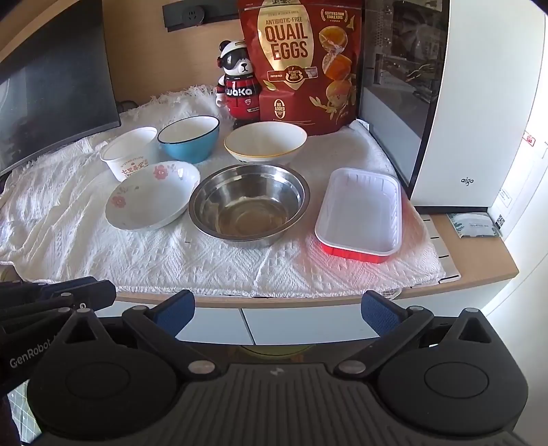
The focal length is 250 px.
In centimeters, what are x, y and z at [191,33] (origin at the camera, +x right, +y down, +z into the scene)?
(-22.5, -51.7, 49.7)

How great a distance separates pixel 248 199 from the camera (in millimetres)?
422

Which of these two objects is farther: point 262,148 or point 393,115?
point 262,148

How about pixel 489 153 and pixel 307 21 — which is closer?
pixel 489 153

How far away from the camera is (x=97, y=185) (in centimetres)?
47.4

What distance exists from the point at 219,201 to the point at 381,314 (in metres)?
0.338

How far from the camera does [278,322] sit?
335mm

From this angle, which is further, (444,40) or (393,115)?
(393,115)

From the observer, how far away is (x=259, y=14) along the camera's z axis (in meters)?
0.381

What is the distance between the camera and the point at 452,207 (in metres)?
0.373

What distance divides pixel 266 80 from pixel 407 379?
57.6 cm

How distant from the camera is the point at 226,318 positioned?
1.086ft

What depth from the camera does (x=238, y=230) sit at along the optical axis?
1.245 feet

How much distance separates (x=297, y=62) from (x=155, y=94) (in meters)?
0.438

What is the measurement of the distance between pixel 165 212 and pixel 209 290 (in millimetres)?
181

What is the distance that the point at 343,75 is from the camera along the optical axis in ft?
1.656

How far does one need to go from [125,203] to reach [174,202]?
0.342 feet

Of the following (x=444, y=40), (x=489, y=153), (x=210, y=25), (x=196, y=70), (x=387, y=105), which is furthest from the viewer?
(x=196, y=70)

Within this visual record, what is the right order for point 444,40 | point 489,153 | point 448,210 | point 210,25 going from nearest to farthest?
1. point 444,40
2. point 489,153
3. point 448,210
4. point 210,25

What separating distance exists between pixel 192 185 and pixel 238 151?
0.108 meters

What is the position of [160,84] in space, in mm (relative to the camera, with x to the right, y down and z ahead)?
(-336, -423, 597)

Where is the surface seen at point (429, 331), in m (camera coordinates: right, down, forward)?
(0.053, 0.035, 0.073)

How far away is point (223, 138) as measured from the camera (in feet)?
1.921
